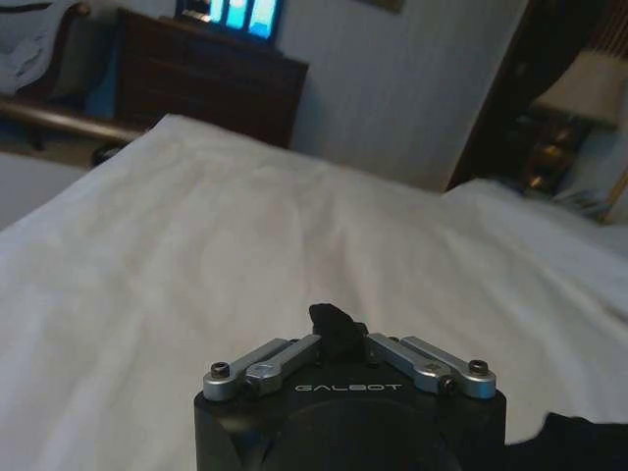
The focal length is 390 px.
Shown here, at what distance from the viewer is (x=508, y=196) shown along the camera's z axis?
1327 millimetres

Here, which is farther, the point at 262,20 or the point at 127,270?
the point at 262,20

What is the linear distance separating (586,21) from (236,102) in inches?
94.63

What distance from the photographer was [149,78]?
7.898 feet

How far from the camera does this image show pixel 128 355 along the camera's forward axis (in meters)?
0.358

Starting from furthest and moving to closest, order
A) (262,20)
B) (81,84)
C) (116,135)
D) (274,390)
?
(262,20) → (81,84) → (116,135) → (274,390)

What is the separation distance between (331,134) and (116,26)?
1663mm

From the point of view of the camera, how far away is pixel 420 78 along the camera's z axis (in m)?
3.103

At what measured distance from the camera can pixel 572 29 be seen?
269.7 cm

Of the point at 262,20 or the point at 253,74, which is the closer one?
the point at 253,74

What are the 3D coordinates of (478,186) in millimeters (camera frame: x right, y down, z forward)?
(618, -205, 1467)

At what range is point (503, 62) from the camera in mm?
3056

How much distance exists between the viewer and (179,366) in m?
0.365

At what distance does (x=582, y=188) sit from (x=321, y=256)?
75.51 inches

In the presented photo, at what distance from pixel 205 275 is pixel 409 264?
0.382 meters

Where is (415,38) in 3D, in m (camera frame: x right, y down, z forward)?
(0.769, -1.556, 2.965)

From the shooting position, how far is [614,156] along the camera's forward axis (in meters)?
2.025

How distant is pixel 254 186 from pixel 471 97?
2981 millimetres

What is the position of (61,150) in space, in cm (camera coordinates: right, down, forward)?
(-153.3, -54.5, 232.0)

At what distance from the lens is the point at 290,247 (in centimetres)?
62.8

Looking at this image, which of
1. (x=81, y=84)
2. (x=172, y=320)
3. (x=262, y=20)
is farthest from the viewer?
(x=262, y=20)

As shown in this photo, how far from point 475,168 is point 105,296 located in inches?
132.65

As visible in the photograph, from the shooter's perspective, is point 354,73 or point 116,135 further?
point 354,73
